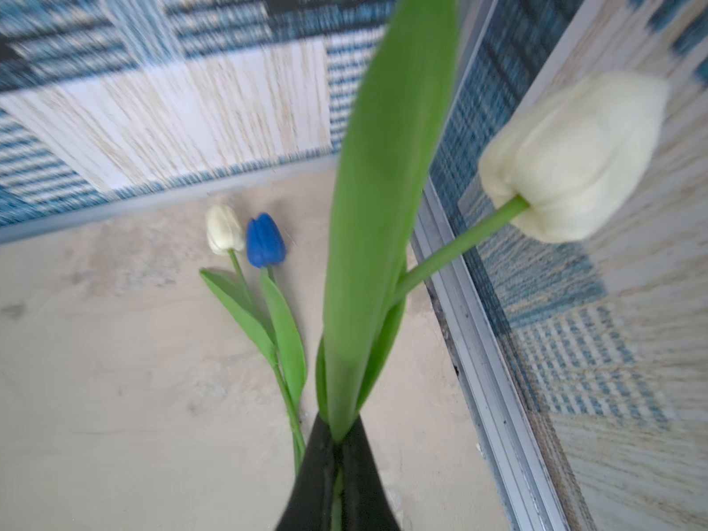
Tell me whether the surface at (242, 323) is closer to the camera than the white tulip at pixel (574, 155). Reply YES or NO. NO.
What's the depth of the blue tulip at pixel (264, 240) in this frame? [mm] 250
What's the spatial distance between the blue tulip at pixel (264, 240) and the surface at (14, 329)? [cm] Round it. 24
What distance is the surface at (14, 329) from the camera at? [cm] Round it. 25
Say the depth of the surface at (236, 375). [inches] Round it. 10
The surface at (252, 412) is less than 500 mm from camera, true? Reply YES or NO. YES.
